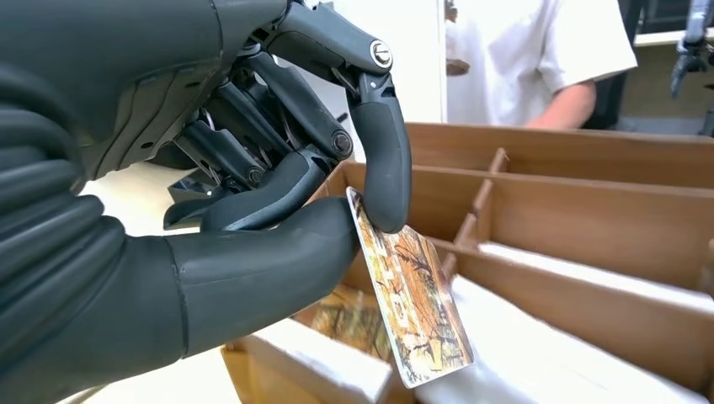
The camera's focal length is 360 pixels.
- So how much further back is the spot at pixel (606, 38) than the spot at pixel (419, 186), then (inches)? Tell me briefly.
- 13.9 in behind.
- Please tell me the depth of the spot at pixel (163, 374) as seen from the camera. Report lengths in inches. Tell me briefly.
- It's 10.0 in away.
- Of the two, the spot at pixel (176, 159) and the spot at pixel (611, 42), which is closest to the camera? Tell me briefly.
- The spot at pixel (611, 42) is closest.
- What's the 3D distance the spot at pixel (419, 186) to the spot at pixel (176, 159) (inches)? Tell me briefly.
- I'd say 24.7 in.
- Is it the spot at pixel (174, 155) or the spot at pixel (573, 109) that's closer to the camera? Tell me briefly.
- The spot at pixel (573, 109) is nearer.
